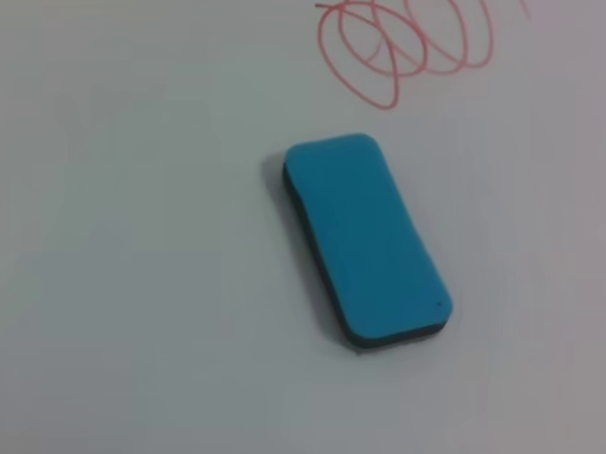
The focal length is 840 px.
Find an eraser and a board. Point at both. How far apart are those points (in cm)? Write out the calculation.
Eraser: pixel (367, 242), depth ≈ 37.6 cm
Board: pixel (125, 245), depth ≈ 38.5 cm
Gap in the image plane ≈ 10.9 cm
Depth gap = 38.5 - 37.6 = 0.9 cm
Straight-line distance = √(gap in the image plane² + depth gap²) = √(10.9² + 0.9²) = 10.9 cm
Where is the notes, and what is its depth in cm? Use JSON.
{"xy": [416, 21], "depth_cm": 47.0}
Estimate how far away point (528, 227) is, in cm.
40.6
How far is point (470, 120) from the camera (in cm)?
43.8
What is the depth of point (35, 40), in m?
0.448
